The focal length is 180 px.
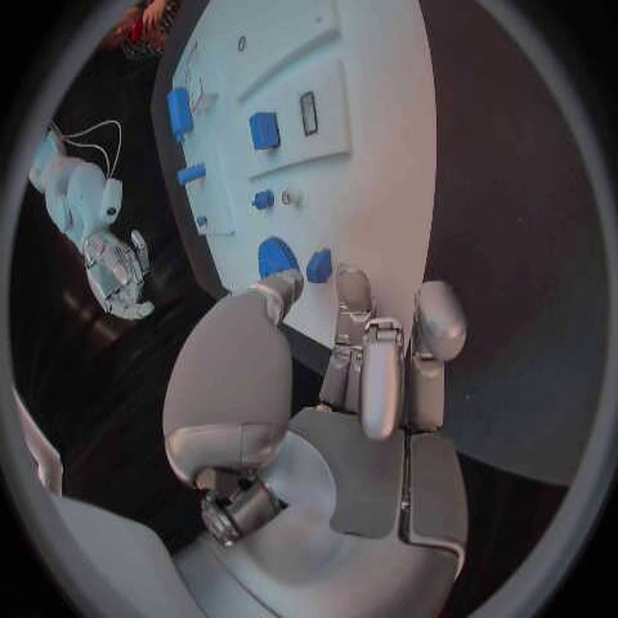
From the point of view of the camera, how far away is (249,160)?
14.8cm

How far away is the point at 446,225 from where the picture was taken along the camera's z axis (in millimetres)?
84

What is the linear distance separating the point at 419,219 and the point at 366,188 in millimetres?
39

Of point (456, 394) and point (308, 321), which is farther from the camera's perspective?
point (308, 321)

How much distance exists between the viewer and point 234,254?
271mm

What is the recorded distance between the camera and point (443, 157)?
66 millimetres

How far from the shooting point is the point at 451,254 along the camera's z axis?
90mm

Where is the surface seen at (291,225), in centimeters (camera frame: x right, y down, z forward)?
(-2.0, -6.6, 16.3)

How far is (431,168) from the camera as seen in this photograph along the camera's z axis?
2.89 inches

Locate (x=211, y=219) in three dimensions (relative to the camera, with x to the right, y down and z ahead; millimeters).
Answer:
(-166, -120, 247)

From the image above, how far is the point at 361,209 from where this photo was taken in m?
0.114

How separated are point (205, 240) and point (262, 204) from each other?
0.900 ft

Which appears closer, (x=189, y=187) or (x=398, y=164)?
(x=398, y=164)

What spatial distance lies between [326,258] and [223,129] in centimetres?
17.9

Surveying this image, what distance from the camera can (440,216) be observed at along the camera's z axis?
0.276 feet

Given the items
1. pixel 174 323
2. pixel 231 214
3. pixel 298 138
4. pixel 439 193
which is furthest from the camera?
pixel 174 323

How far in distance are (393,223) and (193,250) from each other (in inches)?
21.53

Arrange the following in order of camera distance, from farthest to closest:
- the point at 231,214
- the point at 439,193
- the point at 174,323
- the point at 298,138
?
the point at 174,323, the point at 231,214, the point at 298,138, the point at 439,193

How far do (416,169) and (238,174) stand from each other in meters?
0.183

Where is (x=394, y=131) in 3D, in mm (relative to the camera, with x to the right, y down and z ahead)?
(49, -84, 75)

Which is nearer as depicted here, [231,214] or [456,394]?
[456,394]

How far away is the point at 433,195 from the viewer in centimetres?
8.1

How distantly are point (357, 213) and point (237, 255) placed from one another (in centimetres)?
21.4
